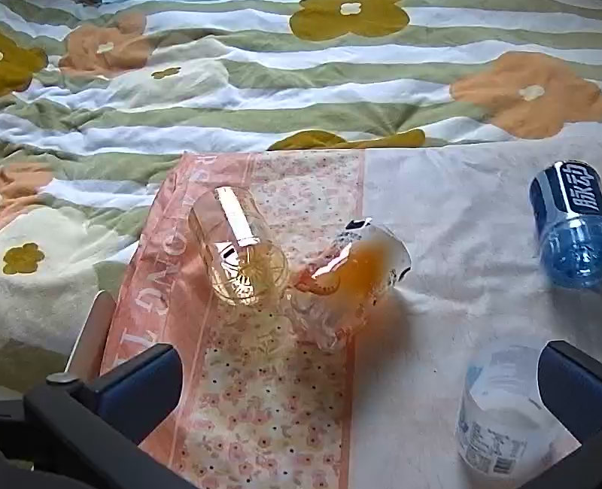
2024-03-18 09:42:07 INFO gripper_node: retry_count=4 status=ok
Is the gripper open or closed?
The gripper is open, with its two fingers apart.
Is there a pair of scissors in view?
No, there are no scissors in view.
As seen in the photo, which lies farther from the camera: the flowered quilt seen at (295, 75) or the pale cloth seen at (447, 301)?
In terms of distance to the camera, between the flowered quilt seen at (295, 75) and the pale cloth seen at (447, 301) the larger belongs to the flowered quilt.
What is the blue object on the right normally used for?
It is a bottle, normally used for holding a drink.
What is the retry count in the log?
The retry count is 4.
